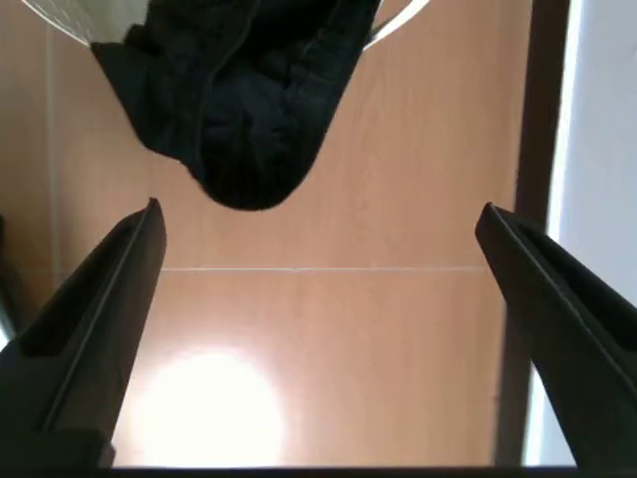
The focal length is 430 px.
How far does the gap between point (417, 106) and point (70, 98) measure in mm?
576

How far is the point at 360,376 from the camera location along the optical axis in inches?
31.44

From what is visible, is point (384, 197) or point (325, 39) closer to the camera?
point (325, 39)

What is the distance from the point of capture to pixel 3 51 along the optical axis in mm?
613

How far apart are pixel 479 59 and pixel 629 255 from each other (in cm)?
40.9

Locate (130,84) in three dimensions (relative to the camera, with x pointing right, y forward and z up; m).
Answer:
(-0.165, 0.365, 0.136)

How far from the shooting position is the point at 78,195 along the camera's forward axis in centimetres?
66.0

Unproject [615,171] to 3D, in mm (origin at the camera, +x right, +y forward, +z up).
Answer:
(451, 674, 102)

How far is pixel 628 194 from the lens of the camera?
0.652m

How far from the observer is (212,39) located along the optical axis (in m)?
0.341

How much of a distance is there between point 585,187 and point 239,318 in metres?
0.617

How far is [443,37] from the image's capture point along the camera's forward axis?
0.767 meters

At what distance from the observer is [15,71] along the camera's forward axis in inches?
24.38

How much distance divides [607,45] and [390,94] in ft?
1.087

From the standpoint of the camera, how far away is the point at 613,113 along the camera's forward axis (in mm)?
673

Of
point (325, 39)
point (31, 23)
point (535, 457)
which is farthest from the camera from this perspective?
point (535, 457)

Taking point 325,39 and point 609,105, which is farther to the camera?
point 609,105

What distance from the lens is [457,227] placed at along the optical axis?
81.3 centimetres

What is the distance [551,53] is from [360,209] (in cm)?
43.9

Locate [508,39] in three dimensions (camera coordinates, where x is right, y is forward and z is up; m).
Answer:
(0.346, 0.795, 0.364)

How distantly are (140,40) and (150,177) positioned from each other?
348 millimetres

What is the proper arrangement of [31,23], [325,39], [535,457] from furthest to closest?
[535,457], [31,23], [325,39]

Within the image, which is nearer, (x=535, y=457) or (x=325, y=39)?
(x=325, y=39)
